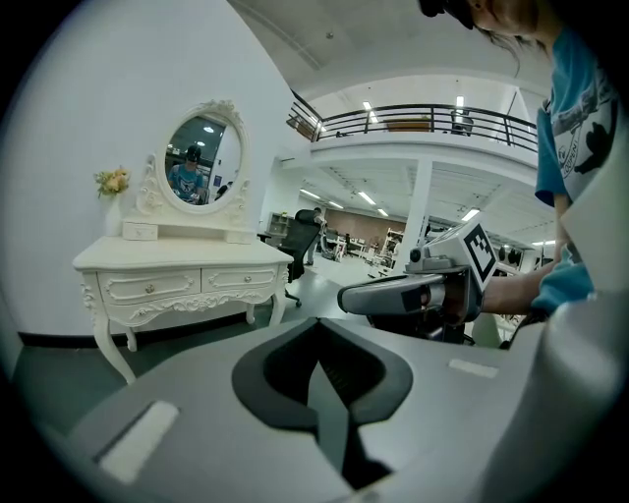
<question>Which sits in front relative to the camera, the surface at (237, 203) or the surface at (376, 239)? Reply in plain English.</question>
<answer>Looks like the surface at (237, 203).</answer>
<question>Find the real distance, not the image one, between the surface at (402, 140) and the surface at (237, 203). Reply in plain English.</question>
<answer>That's roughly 248 centimeters.</answer>
<question>depth from camera for the surface at (303, 156)
Reply in plain English.</question>
<answer>Approximately 297 centimeters.</answer>
<question>the camera and the surface at (402, 140) less than 100 centimeters apart? True or false?</question>
<answer>False</answer>
<question>Would the surface at (381, 195) be more than 1000 centimeters from the camera in this shot? True or false?</question>
<answer>False</answer>
<question>Checking: how far is the surface at (275, 254) from the surface at (376, 239)? Reply in plain English.</question>
<answer>About 515 centimeters.</answer>
<question>For this image, determine the depth of the surface at (275, 254). Reply in plain English.</question>
<answer>Roughly 83 centimeters from the viewpoint.</answer>
<question>Measure the surface at (201, 241) to the surface at (381, 195), straight line. Reply in plain English.</question>
<answer>Best guess: 474 centimeters.</answer>
